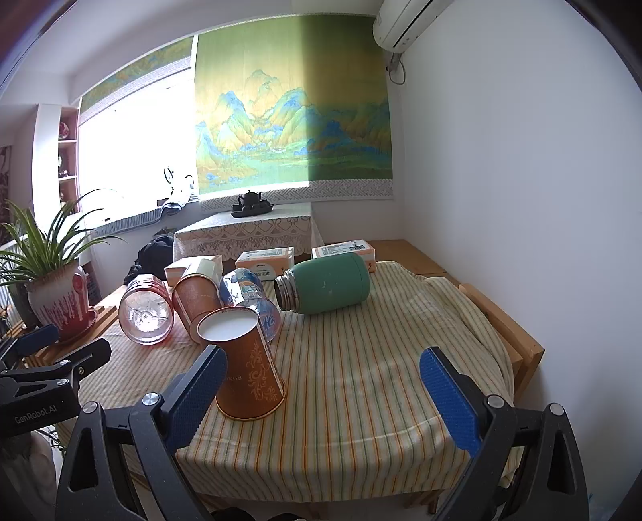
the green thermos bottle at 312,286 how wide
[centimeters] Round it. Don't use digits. Seven centimetres.
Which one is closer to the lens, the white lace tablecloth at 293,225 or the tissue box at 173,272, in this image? The tissue box.
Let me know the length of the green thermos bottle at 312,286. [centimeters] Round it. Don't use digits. Thirteen centimetres.
